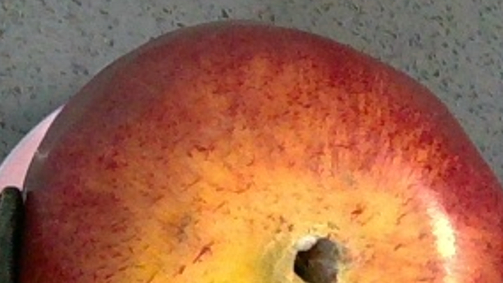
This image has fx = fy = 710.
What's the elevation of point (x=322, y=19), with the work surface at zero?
~0 millimeters

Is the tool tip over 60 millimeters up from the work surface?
Yes

